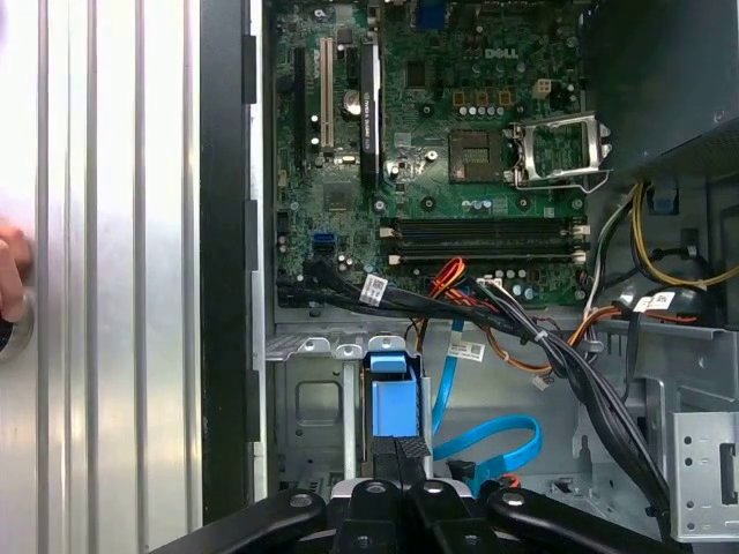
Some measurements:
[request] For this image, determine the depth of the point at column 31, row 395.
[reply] 37.0 centimetres
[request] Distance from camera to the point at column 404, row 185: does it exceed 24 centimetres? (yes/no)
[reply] Yes
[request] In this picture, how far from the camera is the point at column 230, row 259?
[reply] 20.0 centimetres
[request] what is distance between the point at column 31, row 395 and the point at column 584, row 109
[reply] 50.4 centimetres
